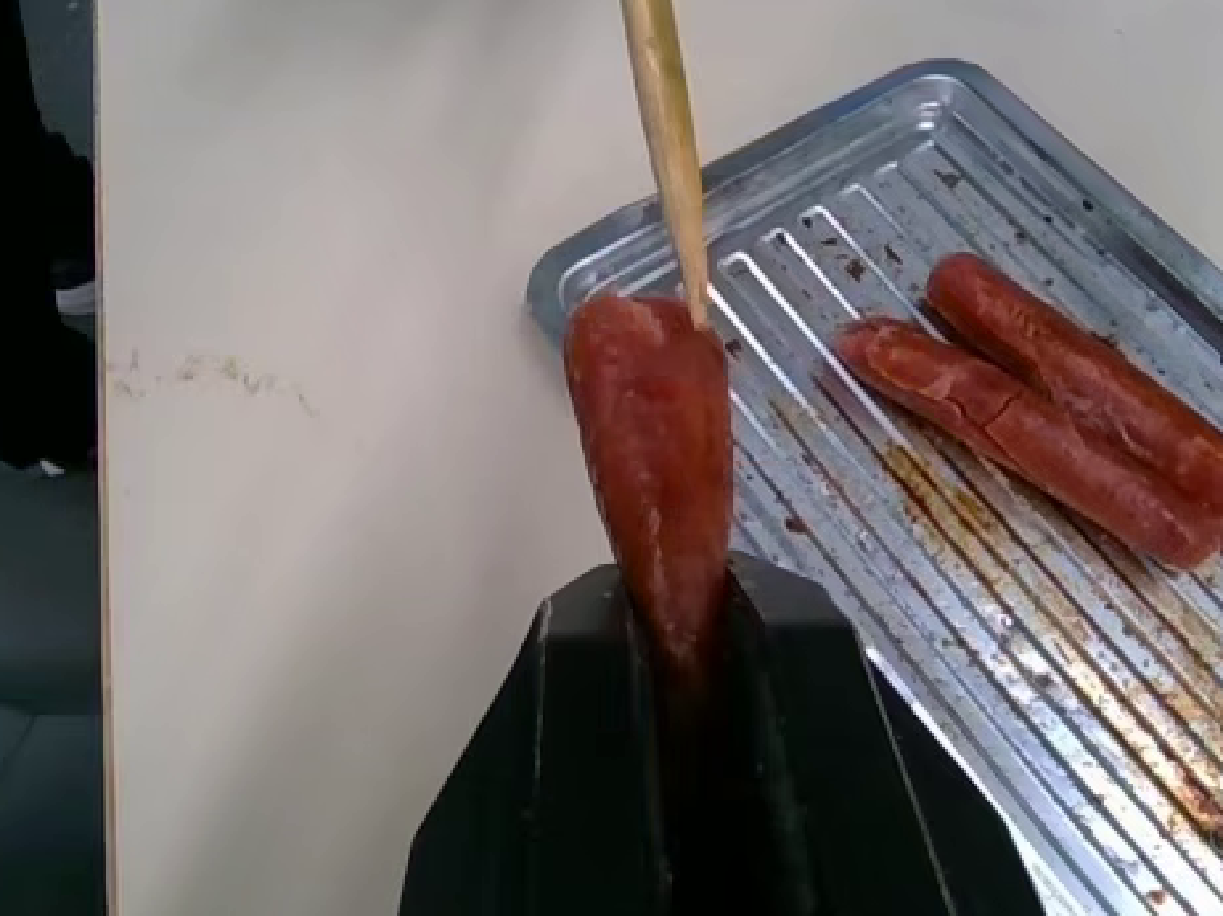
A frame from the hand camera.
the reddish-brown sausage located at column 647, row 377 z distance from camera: 0.09 m.
